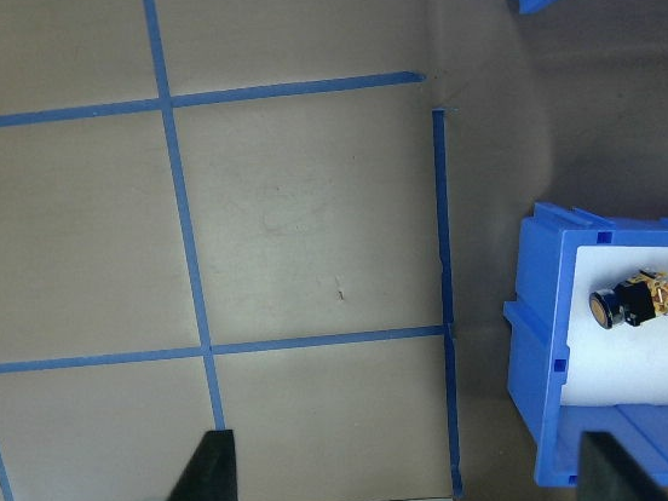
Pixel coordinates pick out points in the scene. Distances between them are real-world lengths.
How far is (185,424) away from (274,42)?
1.263ft

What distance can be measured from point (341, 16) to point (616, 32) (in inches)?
9.30

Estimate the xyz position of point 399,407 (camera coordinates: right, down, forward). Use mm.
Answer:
(67, 160, 566)

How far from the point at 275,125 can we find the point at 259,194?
64mm

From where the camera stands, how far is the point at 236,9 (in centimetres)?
48.8

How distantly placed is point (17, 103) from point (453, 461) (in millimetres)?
544

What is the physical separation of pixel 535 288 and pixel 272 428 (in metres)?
0.30

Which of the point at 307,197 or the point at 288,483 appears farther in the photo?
the point at 288,483

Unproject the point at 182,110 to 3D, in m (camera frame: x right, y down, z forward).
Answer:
(-0.136, -0.125, 0.510)

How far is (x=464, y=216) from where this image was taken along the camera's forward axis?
519mm

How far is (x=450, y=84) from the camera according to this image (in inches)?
19.44

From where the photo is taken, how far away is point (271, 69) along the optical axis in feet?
1.63

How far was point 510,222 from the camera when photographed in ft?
1.70

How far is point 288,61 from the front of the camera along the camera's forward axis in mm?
496

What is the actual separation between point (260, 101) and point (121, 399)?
333mm

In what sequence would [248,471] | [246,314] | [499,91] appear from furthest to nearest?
[248,471] > [246,314] > [499,91]

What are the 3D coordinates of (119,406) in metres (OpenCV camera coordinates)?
(-0.221, 0.160, 0.580)

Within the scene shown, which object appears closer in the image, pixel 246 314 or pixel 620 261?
pixel 620 261

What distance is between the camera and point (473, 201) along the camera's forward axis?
51.6 centimetres

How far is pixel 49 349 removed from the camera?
0.57m

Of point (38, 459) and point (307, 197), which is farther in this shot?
point (38, 459)

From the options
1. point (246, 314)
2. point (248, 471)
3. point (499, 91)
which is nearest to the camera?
point (499, 91)

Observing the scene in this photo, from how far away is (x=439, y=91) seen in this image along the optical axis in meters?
0.50
